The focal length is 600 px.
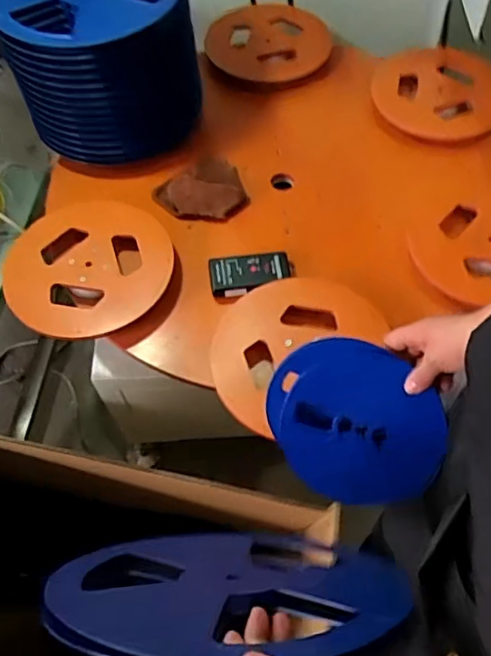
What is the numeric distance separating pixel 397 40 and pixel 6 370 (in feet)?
3.91

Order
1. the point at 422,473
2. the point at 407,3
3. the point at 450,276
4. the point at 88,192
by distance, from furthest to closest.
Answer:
the point at 407,3
the point at 88,192
the point at 450,276
the point at 422,473

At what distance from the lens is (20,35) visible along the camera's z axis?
0.89 metres

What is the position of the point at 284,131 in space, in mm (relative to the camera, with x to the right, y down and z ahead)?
(74, -368, 1120)

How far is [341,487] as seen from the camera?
65.2cm

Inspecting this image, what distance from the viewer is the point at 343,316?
36.51 inches

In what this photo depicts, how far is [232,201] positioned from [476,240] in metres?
0.41

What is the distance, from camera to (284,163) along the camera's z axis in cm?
109.1

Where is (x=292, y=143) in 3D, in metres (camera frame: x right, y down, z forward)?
(0.087, -0.339, 1.102)

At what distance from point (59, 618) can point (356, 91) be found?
106.6 centimetres

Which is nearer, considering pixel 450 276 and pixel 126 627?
pixel 126 627

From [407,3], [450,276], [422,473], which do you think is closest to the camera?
[422,473]

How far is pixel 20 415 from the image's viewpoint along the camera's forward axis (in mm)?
1371

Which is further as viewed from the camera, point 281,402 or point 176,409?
point 176,409

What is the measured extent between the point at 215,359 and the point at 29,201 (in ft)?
1.91

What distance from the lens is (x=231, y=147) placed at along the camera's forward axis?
109.7 centimetres

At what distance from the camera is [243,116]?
1.11 m

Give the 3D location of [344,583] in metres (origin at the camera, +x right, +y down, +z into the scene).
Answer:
(0.093, 0.238, 0.556)

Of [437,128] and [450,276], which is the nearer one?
[450,276]

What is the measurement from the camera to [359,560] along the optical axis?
63.3cm

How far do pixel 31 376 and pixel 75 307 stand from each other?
0.52m

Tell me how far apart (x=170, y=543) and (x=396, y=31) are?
1.27 m

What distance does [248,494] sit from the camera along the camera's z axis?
2.557 feet
